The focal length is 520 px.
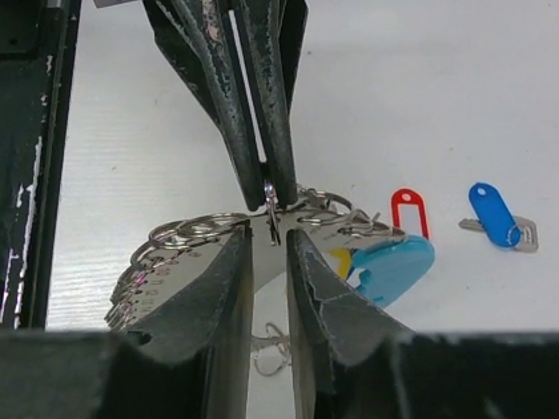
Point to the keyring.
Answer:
(200, 236)

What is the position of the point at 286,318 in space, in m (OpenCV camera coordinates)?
(0.004, 0.064, 0.309)

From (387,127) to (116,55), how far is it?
0.673ft

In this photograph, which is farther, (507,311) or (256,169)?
(507,311)

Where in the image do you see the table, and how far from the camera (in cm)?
(450, 19), 42.1 cm

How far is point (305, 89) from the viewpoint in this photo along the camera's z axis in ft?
1.237

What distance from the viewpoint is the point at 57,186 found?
329 mm

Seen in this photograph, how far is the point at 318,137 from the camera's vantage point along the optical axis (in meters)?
0.362

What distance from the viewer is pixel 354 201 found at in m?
0.344

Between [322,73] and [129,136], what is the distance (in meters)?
0.148

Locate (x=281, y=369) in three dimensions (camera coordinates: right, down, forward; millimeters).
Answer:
(1, 90, 297)

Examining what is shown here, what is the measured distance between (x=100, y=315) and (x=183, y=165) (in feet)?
0.352

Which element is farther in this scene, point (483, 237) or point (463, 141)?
point (463, 141)

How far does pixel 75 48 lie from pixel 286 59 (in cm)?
27.7

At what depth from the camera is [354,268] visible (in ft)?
0.614

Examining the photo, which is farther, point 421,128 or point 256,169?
point 421,128

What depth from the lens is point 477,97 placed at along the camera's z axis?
0.389m

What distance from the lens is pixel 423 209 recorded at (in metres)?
0.345

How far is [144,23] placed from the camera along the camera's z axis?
0.390 meters
